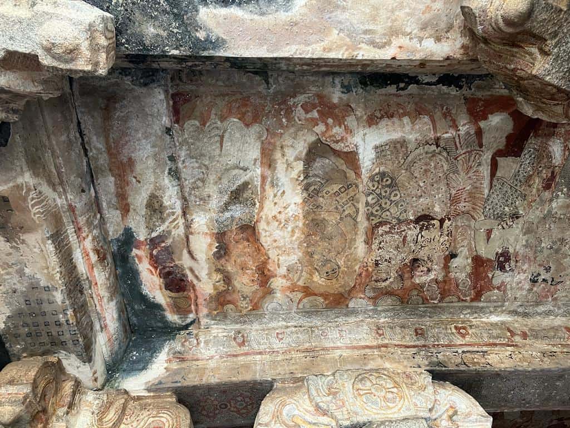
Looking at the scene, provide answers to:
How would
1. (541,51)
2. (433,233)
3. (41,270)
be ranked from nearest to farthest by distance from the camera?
(541,51) < (41,270) < (433,233)

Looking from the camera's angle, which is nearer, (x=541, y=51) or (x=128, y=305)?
(x=541, y=51)

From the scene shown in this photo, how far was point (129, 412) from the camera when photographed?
7.00 ft

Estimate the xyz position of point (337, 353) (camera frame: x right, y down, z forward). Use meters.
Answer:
(0.38, 1.01, 2.58)

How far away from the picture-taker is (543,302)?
2.70 metres

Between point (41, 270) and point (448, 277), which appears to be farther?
point (448, 277)

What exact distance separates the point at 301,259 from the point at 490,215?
1.33 meters

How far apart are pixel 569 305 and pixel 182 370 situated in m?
2.95

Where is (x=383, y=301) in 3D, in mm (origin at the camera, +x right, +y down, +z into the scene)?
(748, 659, 2672)

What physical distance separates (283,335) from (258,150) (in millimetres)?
1392

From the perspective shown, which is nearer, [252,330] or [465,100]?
[465,100]

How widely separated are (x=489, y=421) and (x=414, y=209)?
1.29 metres

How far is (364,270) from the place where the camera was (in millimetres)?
2543

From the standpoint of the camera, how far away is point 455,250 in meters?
2.52

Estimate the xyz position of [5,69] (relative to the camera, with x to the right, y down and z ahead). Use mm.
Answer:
(-1015, -523, 1284)

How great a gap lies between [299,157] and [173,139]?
2.53ft

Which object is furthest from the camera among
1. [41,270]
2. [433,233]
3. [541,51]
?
[433,233]

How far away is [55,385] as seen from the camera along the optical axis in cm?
197

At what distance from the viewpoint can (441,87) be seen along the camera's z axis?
2092mm

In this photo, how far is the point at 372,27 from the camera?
1.48m

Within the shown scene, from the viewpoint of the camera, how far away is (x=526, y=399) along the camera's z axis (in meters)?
2.59

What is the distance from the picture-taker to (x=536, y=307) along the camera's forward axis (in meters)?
2.72

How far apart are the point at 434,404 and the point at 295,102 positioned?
193cm
